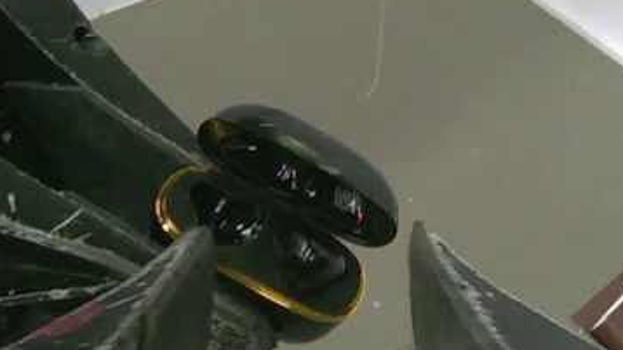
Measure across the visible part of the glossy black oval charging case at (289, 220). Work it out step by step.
Physical size: about 5.2 cm
Edge pixels: (198, 142), (365, 285)
Apparent size = sqrt((365 - 198)^2 + (285 - 142)^2) = 220 px
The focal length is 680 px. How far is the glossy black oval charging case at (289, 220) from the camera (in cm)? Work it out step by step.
Depth = focal length * physical size / apparent size = 680 * 5.2 / 220 = 16.1 cm
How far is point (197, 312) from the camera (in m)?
0.124
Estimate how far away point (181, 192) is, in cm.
16.1
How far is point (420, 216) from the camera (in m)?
0.574
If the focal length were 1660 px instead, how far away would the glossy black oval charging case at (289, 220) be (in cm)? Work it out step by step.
Depth = focal length * physical size / apparent size = 1660 * 5.2 / 220 = 39.2 cm
